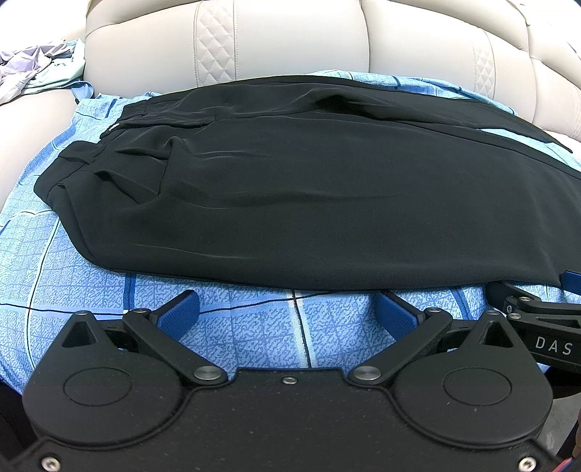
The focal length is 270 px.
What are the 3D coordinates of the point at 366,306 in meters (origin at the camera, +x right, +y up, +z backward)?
(0.044, -0.045, -0.151)

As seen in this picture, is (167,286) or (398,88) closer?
(167,286)

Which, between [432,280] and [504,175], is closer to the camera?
[432,280]

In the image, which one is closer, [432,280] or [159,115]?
[432,280]

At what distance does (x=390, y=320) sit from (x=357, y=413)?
81 millimetres

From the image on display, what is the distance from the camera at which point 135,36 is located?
40.4cm

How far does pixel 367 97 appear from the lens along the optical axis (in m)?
0.287

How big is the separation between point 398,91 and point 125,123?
47.5 cm

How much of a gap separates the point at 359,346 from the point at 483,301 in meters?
0.094

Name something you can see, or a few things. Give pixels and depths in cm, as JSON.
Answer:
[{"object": "waistband", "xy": [84, 159], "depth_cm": 25.0}, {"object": "blue patterned sheet", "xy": [236, 326], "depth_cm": 14.3}]

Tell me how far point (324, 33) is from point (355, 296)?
0.546 metres

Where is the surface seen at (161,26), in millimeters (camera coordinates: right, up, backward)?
(-281, 438, -402)

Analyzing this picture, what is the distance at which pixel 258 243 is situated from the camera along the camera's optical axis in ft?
0.568

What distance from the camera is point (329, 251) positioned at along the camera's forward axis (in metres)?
0.168

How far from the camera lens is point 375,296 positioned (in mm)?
149

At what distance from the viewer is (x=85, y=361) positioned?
52 mm

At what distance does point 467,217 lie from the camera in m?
0.189

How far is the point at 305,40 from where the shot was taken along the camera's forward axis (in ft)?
1.502
